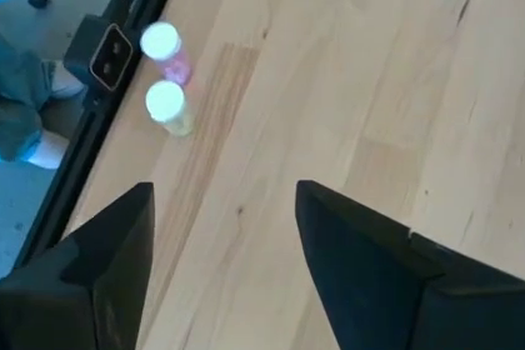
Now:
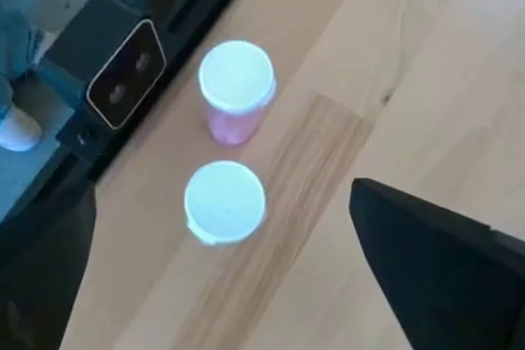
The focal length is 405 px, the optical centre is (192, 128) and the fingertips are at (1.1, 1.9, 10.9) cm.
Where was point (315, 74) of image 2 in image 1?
[221, 30]
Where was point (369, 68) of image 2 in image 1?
[252, 19]
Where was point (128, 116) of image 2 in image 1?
[118, 81]
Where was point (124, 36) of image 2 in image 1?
[103, 36]
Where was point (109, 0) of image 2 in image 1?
[92, 19]
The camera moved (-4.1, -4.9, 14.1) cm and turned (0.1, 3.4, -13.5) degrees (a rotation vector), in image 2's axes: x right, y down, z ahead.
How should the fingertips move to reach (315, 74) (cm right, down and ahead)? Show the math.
In image 1: (221, 30)
Lens distortion: small
Without the rotation = (221, 30) rotated by (-0.1, -3.4, 13.5) degrees = (219, 38)
Shift in x = 219 - 315 = -96 px
Pixels from centre = 219 - 192 = 27 px
Depth = (focal length * move right - pixels from centre * move ahead) / shift = (405 * (-4.1) - 27 * 14.1) / (-96) = (-1660.5 - 380.7) / (-96) = -2041.2 / (-96) = 21.3 cm
Right of the camera = (x - centre x) * depth / focal length = (315 - 192) * 21.3 / 405 = 6.5 cm
Down from the camera = (y - centre y) * depth / focal length = (74 - 128) * 21.3 / 405 = -2.8 cm
From the fingertips = (right, down, depth) - fingertips = (6.5, -2.8, 21.3) - (1.1, 1.9, 10.9) = (5.4, -4.7, 10.4) cm
Between the fingers? no
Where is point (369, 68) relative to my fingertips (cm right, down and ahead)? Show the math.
In image 1: (252, 19)
Lens distortion: small
Without the rotation = (252, 19) rotated by (-0.1, -3.4, 13.5) degrees = (251, 35)
Shift in x = 251 - 369 = -118 px
Pixels from centre = 251 - 192 = 59 px
Depth = (focal length * move right - pixels from centre * move ahead) / shift = (405 * (-4.1) - 59 * 14.1) / (-118) = (-1660.5 - 831.9) / (-118) = -2492.4 / (-118) = 21.1 cm
Right of the camera = (x - centre x) * depth / focal length = (369 - 192) * 21.1 / 405 = 9.2 cm
Down from the camera = (y - centre y) * depth / focal length = (68 - 128) * 21.1 / 405 = -3.1 cm
From the fingertips = (right, down, depth) - fingertips = (9.2, -3.1, 21.1) - (1.1, 1.9, 10.9) = (8.1, -5.0, 10.2) cm
Between the fingers? no
